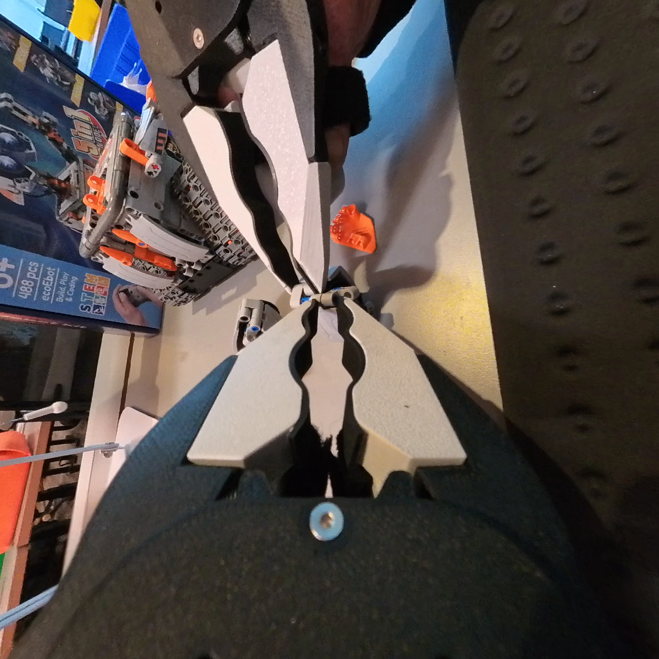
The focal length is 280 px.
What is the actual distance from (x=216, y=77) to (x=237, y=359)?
0.433ft

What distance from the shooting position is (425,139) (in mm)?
180

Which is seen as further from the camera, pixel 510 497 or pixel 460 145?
pixel 460 145

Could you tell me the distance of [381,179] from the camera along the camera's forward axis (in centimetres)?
19.7

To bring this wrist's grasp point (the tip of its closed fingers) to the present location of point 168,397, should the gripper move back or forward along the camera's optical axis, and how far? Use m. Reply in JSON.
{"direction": "forward", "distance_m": 0.190}

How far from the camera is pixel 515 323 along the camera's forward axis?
12.0 centimetres

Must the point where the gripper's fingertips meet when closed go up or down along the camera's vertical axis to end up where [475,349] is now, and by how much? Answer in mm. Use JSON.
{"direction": "down", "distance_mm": 26}

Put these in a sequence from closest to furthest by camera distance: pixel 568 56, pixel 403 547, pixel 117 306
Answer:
pixel 403 547, pixel 568 56, pixel 117 306

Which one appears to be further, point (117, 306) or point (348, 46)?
point (117, 306)

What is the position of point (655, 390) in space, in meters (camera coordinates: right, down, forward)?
(0.107, 0.020, 0.091)

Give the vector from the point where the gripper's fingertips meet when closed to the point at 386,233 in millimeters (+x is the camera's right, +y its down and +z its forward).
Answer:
(39, -49, 35)

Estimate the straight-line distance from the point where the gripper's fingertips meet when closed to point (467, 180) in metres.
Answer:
0.11

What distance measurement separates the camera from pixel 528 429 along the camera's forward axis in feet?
0.37

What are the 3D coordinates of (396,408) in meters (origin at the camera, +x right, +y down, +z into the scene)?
(0.018, 0.022, 0.075)

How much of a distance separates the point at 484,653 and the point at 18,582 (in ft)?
6.26

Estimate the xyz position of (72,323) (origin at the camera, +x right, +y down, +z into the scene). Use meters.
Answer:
(-0.292, -0.007, 0.314)

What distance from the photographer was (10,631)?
1063mm

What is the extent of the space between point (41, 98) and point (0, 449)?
1.55 m

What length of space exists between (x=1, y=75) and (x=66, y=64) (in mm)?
80

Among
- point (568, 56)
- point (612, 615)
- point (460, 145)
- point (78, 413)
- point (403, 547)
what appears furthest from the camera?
point (78, 413)

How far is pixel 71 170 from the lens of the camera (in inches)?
12.85

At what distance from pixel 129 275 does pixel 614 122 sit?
0.33 metres

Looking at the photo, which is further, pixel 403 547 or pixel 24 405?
pixel 24 405

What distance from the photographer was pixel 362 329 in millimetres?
108

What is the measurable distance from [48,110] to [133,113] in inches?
4.27

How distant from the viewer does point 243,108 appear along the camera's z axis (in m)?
0.12

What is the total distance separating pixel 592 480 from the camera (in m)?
0.10
